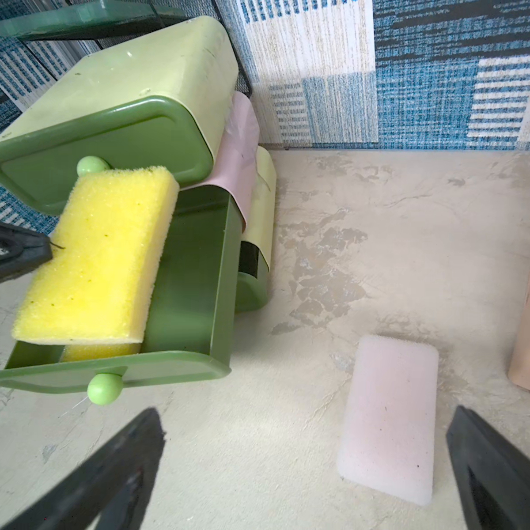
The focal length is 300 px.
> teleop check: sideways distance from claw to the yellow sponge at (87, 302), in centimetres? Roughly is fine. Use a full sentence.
To be in line with the yellow sponge at (87, 302), the fingertips should slide 13 cm to the left.
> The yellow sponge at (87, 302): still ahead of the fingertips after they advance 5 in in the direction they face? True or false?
false
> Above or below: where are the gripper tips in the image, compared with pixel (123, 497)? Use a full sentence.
The gripper tips appear above pixel (123, 497) in the image.
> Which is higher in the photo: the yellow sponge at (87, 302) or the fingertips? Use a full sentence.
In the photo, the yellow sponge at (87, 302) appears higher than the fingertips.
